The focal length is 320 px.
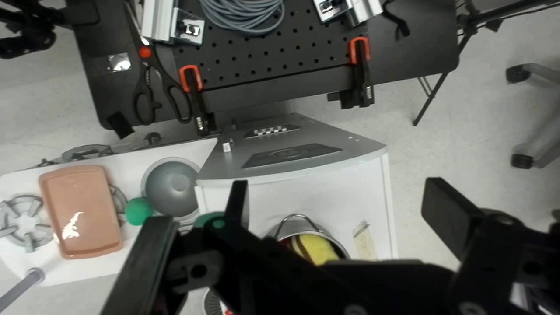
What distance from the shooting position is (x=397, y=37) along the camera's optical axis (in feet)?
1.694

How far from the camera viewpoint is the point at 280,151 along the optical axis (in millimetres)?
502

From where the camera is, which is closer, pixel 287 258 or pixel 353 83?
pixel 287 258

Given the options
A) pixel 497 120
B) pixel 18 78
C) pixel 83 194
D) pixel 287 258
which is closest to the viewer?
pixel 287 258

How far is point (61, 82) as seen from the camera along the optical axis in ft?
3.789

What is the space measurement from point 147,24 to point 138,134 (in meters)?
0.818

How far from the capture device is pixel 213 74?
505mm

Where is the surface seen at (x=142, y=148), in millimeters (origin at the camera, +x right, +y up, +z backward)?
(-338, 22, -795)

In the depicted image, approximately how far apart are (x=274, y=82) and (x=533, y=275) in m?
0.455

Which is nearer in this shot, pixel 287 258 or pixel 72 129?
pixel 287 258

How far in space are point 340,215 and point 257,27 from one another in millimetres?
309

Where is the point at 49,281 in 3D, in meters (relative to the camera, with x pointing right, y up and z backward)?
(-0.578, -0.313, -0.809)

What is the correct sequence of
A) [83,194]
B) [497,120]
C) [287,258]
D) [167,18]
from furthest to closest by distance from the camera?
[497,120], [83,194], [167,18], [287,258]

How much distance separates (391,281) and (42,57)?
1.423 meters

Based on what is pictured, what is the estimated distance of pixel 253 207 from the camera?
1.389 ft

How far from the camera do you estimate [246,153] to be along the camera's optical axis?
1.751 ft

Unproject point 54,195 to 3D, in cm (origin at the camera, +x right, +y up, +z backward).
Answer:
(-52.4, -9.0, -74.8)

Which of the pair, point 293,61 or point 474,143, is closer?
point 293,61

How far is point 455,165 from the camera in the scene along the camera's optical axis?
128.7 cm

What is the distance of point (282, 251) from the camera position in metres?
0.092

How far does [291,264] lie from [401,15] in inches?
20.84

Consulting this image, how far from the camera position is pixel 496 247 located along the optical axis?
8.8 cm

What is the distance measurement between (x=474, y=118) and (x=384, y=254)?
1063 millimetres
